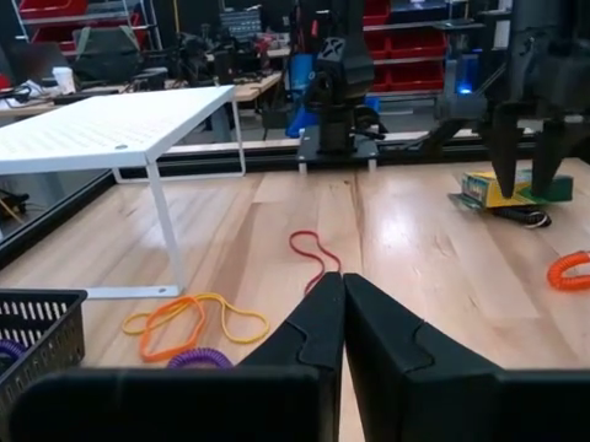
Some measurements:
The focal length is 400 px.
From where the picture was taken, the surface at [503, 182] is about 0.39 metres away.
The distance between the lens and the surface at [106, 76] is 2.73 metres.
From where the picture was taken, the surface at [172, 71] is about 2.15 metres away.
Depth-wise, the surface at [36, 108] exceeds the surface at [103, 275] by 1.52 metres.
The surface at [113, 81] lies at roughly 2.59 metres from the camera.
The camera depth at the surface at [172, 156] is 0.70 metres.
Measured in 3D, the distance from the surface at [172, 156] to the surface at [172, 71] is 1.67 metres.
